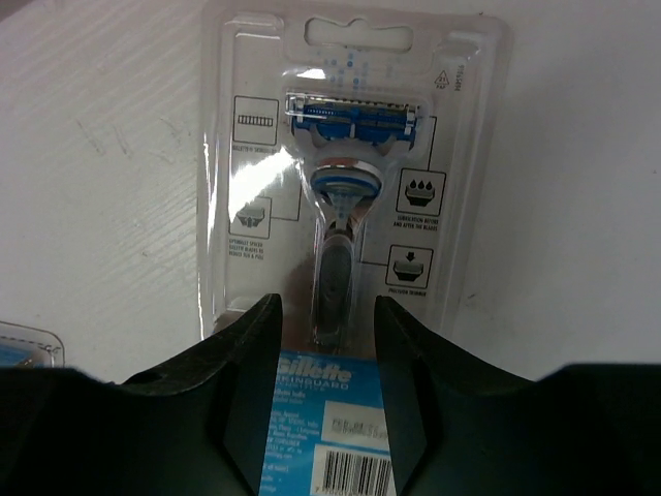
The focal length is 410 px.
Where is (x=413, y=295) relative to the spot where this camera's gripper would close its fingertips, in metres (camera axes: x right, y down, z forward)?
(0.036, 0.000, 0.009)

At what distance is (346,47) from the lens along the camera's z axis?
0.452 ft

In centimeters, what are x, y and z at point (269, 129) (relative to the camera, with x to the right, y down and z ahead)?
(-2.1, -4.2, 14.7)

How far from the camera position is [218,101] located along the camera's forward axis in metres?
0.146

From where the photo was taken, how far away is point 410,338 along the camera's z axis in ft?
0.320

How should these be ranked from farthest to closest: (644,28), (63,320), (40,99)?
(63,320) > (40,99) > (644,28)

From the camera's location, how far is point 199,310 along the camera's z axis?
0.168 metres

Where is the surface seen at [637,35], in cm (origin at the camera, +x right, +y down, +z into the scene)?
(10.0, -6.8, 13.0)

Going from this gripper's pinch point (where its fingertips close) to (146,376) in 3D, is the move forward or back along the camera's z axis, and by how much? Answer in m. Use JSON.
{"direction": "back", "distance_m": 0.074}

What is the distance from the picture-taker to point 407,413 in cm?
8.1

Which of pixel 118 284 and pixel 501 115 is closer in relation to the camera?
pixel 501 115

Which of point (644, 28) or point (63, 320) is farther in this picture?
point (63, 320)

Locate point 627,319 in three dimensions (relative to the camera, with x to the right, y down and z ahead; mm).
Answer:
(116, 28, 156)

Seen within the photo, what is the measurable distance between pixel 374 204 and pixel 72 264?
0.417 feet

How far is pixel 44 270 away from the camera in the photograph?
0.169 meters

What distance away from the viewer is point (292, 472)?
157 millimetres

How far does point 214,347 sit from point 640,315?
0.159 m

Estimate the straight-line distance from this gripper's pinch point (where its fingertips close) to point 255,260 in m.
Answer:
0.031

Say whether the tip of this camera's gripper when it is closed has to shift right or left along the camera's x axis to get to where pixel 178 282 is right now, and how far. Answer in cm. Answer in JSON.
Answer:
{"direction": "left", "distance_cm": 5.9}

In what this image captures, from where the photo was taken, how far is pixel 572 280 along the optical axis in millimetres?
153

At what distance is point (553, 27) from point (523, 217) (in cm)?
6.3

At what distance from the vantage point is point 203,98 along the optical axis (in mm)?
146

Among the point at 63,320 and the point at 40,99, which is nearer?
the point at 40,99

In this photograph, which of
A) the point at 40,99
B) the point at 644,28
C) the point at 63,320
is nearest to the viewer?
the point at 644,28

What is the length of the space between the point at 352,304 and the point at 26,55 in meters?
0.152

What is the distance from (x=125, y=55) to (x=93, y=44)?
1.2 cm
